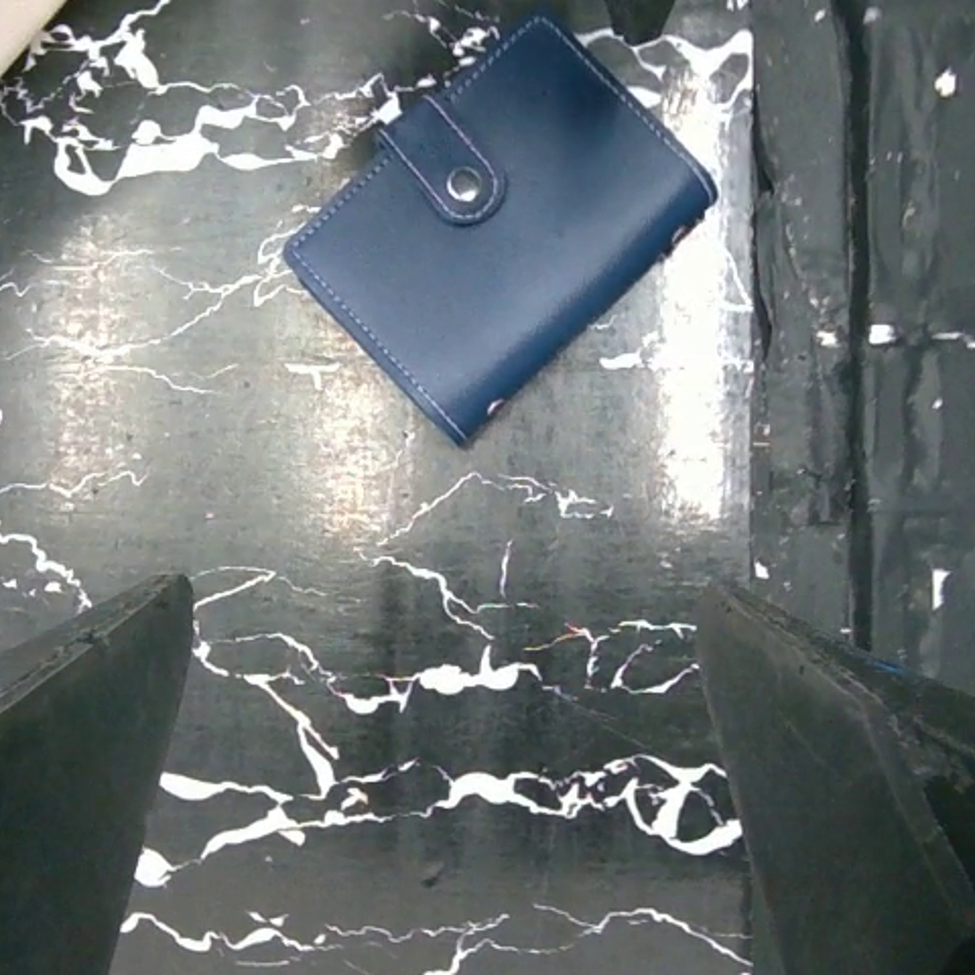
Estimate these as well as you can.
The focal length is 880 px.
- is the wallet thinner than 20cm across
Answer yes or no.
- Yes
